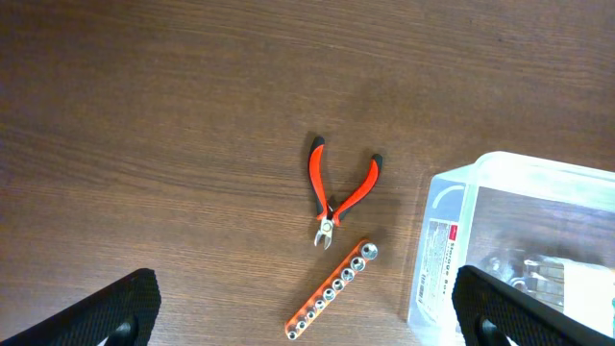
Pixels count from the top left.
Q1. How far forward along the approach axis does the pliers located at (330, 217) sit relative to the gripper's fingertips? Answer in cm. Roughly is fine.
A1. 19 centimeters.

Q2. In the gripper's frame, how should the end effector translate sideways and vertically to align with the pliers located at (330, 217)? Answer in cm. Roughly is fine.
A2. Right: 2 centimeters and down: 11 centimeters.

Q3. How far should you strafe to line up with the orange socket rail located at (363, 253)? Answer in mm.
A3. Right: 55 millimeters.

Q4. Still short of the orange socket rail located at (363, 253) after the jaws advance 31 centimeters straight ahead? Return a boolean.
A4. False

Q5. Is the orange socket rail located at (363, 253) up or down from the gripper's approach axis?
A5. Down.

